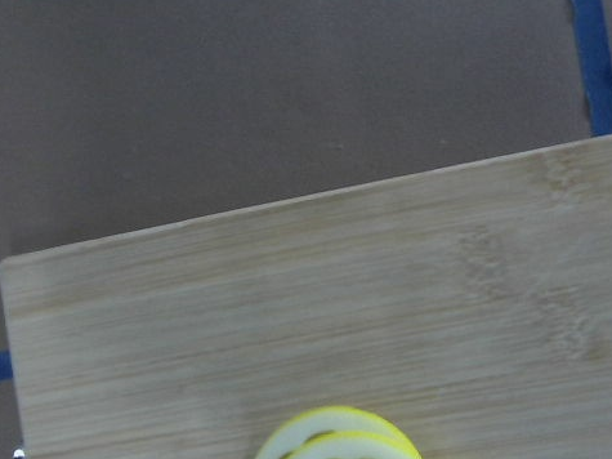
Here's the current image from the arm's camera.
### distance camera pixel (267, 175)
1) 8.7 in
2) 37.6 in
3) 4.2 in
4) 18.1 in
1

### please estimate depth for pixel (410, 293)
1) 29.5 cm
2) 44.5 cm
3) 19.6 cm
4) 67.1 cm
3

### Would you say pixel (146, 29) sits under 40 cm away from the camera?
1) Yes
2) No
1

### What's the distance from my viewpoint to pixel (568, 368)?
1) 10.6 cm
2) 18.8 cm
2

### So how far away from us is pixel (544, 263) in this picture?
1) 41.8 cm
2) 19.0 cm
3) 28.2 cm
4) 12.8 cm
2

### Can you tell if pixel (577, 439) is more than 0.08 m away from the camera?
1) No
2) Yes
2

